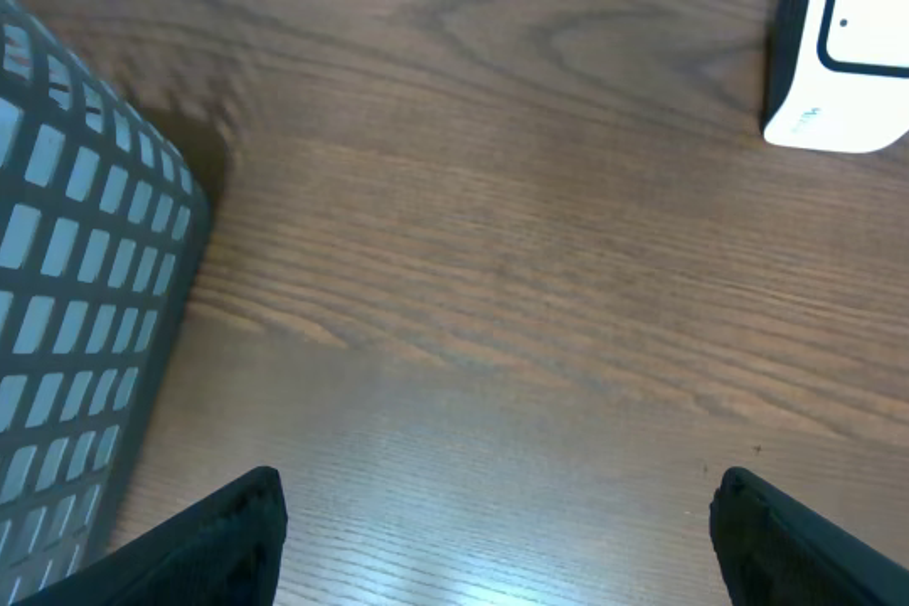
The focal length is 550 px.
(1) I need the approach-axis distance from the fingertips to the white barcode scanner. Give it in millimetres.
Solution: about 293mm
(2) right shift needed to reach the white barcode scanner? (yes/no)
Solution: yes
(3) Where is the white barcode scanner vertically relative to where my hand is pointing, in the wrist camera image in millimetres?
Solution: 66mm up
